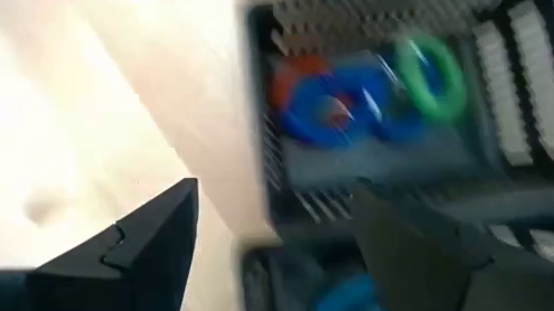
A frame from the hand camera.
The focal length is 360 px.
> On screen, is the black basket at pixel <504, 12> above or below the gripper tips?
Above.
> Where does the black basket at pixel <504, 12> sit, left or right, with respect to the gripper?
Right.
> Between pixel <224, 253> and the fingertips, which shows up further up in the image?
The fingertips.
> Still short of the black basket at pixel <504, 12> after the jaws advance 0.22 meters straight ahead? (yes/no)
No.
